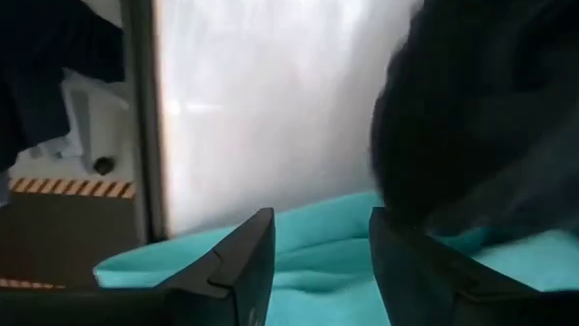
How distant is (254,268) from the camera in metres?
0.070

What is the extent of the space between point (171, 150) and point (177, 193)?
0.026 meters

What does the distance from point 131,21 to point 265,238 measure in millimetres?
161

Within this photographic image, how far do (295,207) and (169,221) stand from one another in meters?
0.083

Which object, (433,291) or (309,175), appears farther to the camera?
(309,175)

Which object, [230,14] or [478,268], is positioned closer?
[478,268]

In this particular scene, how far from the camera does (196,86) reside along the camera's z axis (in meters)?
0.181

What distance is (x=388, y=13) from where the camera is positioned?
6.00 inches

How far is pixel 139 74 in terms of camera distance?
184 mm

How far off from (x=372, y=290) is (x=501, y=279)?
0.298ft

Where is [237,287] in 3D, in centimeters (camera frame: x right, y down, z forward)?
(-1.0, 2.3, 5.9)

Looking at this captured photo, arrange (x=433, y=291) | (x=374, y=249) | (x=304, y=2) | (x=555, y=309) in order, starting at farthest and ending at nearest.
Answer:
(x=304, y=2) → (x=374, y=249) → (x=433, y=291) → (x=555, y=309)

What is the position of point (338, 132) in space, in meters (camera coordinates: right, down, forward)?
(0.025, -0.015, 0.166)

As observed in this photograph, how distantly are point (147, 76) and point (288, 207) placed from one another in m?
0.108

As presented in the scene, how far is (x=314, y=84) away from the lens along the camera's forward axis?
0.166 meters

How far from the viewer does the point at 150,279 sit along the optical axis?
0.174m

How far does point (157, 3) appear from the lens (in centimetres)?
17.7

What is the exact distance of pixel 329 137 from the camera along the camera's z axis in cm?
16.7

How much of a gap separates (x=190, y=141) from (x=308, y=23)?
92 mm

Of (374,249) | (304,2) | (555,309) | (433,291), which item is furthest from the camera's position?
(304,2)

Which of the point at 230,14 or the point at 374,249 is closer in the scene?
the point at 374,249

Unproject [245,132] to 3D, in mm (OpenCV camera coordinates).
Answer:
(-24, -17, 179)

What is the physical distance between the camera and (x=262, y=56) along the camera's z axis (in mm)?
171
